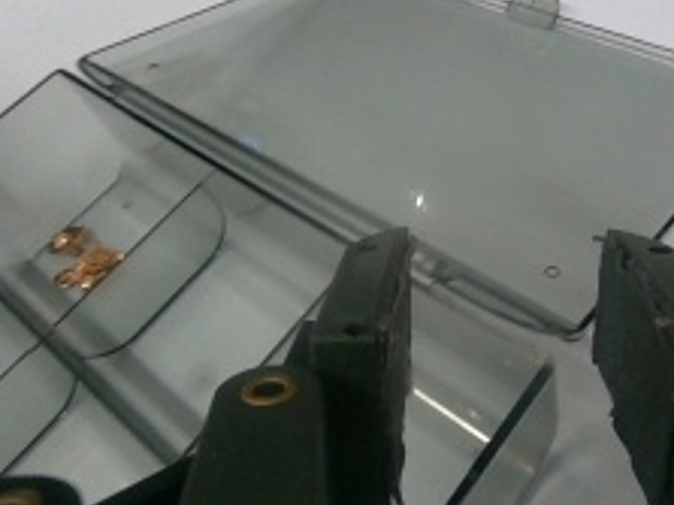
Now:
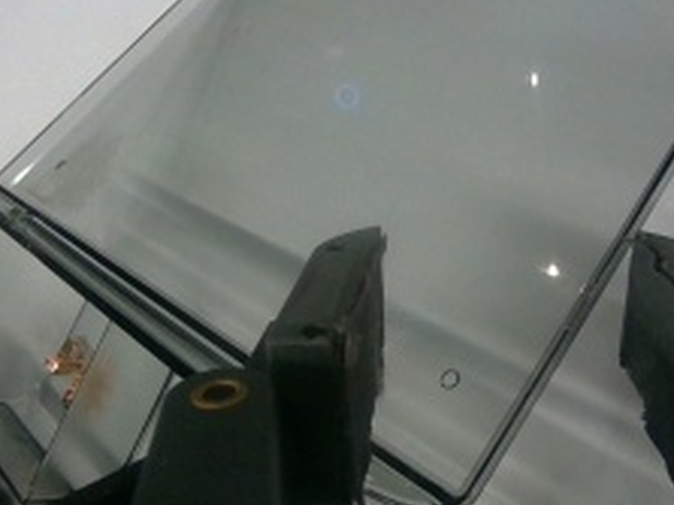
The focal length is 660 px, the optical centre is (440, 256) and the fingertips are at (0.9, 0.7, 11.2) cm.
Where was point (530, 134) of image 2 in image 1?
[577, 156]
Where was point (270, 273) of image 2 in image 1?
[331, 203]
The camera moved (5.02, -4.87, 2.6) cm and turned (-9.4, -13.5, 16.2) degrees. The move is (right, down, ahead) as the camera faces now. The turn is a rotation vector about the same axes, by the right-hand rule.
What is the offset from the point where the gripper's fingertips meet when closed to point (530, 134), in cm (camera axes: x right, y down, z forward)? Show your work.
Same point in image 1: (577, 156)
Lens distortion: small
With the camera's turn undone = (577, 156) rotated by (9.4, 13.5, -16.2) degrees = (704, -33)
Shift in x = 704 − 530 = 174 px
Pixels from centre = 704 − 440 = 264 px
Depth = (focal length × move right − pixels from centre × move ahead) ÷ shift = (660 × 5.02 − 264 × 2.6) ÷ 174 = (3313.2 − 686.4) ÷ 174 = 2626.8 ÷ 174 = 15.1 cm
Right of the camera = (x − centre x) × depth ÷ focal length = (530 − 440) × 15.1 ÷ 660 = 2.1 cm
Down from the camera = (y − centre y) × depth ÷ focal length = (134 − 256) × 15.1 ÷ 660 = -2.8 cm
From the fingertips = (right, down, depth) − fingertips = (2.1, -2.8, 15.1) − (0.9, 0.7, 11.2) = (1.2, -3.5, 3.9) cm
Would the fingertips close on that exact spot? no
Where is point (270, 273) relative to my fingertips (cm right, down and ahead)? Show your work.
Same point in image 1: (331, 203)
Lens distortion: small
With the camera's turn undone = (331, 203) rotated by (9.4, 13.5, -16.2) degrees = (459, 105)
Shift in x = 459 − 270 = 189 px
Pixels from centre = 459 − 440 = 19 px
Depth = (focal length × move right − pixels from centre × move ahead) ÷ shift = (660 × 5.02 − 19 × 2.6) ÷ 189 = (3313.2 − 49.4) ÷ 189 = 3263.8 ÷ 189 = 17.3 cm
Right of the camera = (x − centre x) × depth ÷ focal length = (270 − 440) × 17.3 ÷ 660 = -4.5 cm
Down from the camera = (y − centre y) × depth ÷ focal length = (273 − 256) × 17.3 ÷ 660 = 0.4 cm
From the fingertips = (right, down, depth) − fingertips = (-4.5, 0.4, 17.3) − (0.9, 0.7, 11.2) = (-5.4, -0.3, 6.1) cm
Would the fingertips close on that exact spot? no
